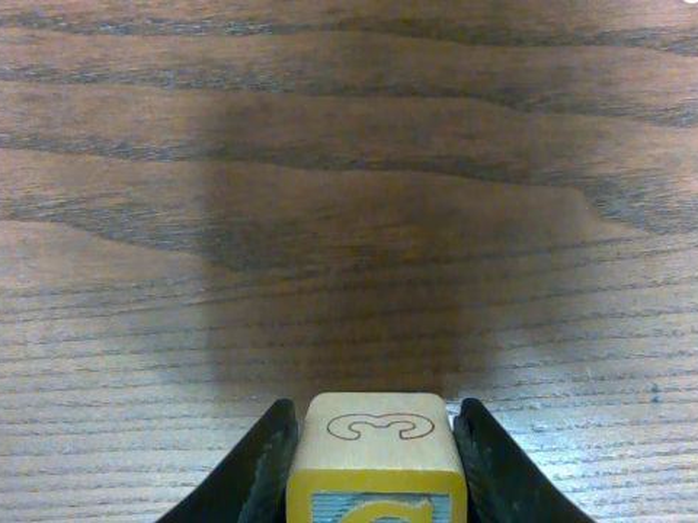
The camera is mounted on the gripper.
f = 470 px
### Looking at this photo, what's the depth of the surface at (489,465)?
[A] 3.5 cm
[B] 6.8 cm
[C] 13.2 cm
B

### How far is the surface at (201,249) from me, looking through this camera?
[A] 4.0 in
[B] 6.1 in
A

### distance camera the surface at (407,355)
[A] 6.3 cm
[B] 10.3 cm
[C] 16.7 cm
B

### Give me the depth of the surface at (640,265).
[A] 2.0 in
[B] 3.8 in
B

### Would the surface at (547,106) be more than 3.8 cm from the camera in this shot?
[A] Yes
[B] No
A

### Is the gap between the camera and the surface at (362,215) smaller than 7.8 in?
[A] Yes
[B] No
A

